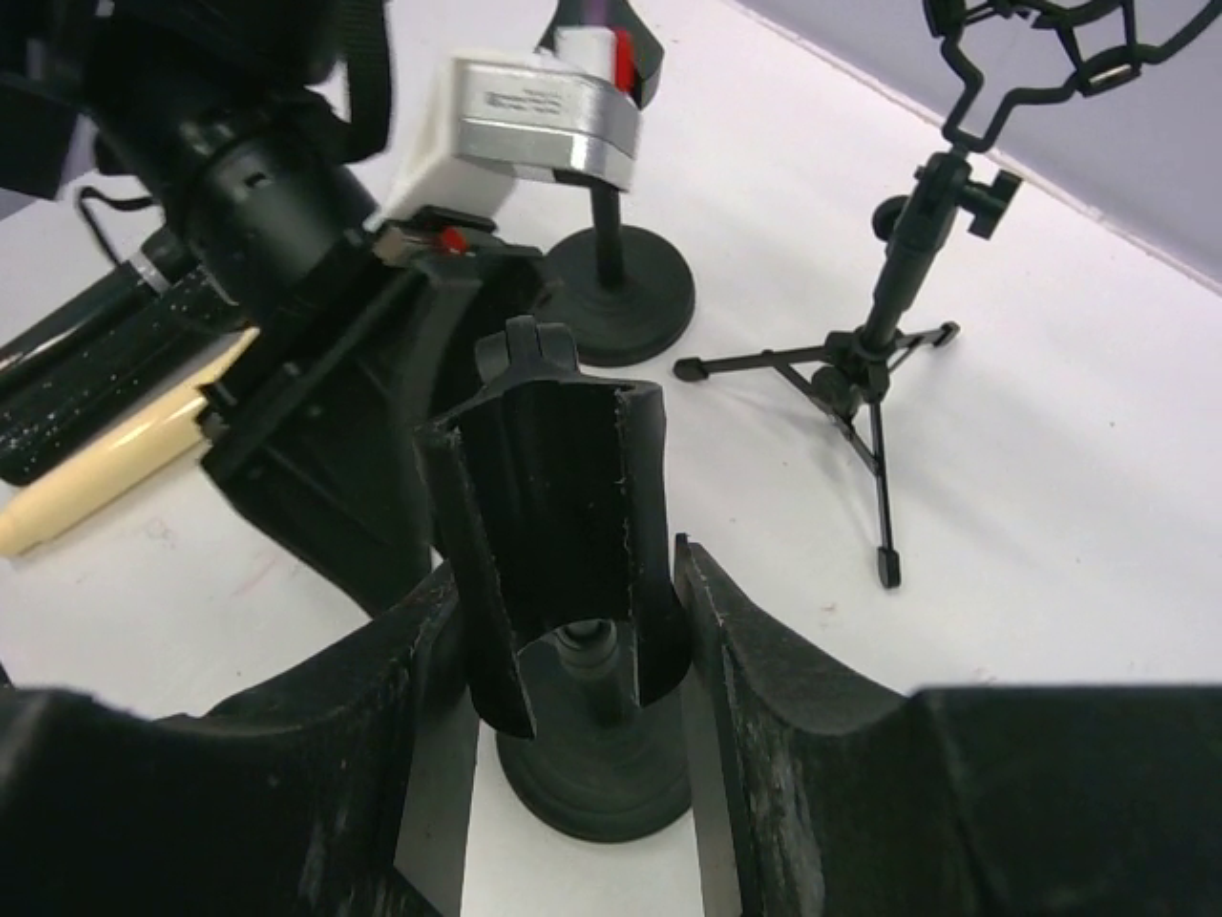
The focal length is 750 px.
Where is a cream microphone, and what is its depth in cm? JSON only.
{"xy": [105, 482], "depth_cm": 43.9}
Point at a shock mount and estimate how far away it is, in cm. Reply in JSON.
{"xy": [898, 337], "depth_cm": 38.6}
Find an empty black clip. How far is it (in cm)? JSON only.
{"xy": [564, 488], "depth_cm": 11.4}
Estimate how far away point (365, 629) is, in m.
0.100
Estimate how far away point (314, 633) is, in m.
0.417
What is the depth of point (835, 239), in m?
0.524
